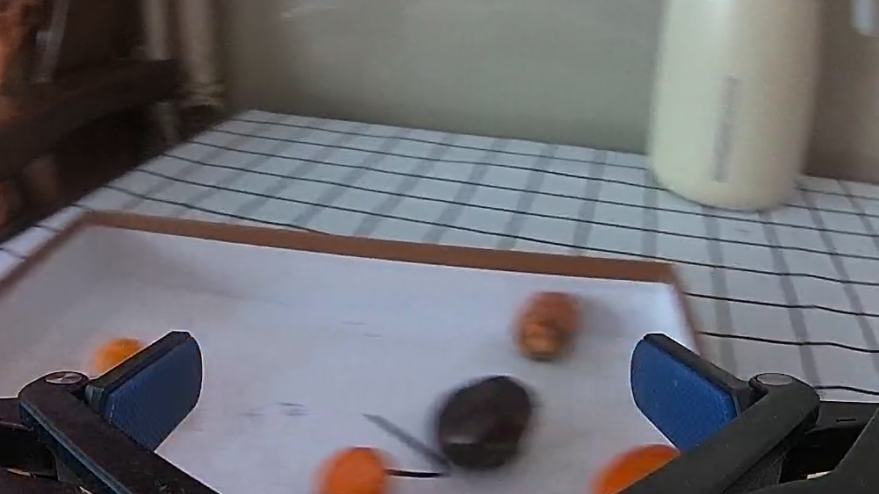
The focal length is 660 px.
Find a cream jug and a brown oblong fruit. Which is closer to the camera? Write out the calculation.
Cream jug: at (740, 40), depth ≈ 42.8 cm
Brown oblong fruit: at (547, 323), depth ≈ 30.3 cm
Comparison: 30.3 < 42.8
Closer: brown oblong fruit
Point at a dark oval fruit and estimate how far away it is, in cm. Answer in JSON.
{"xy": [486, 422], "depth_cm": 24.4}
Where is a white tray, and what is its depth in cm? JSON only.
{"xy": [288, 277], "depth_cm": 34.3}
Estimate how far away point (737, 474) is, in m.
0.07
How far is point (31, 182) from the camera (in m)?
0.57
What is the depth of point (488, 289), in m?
0.32
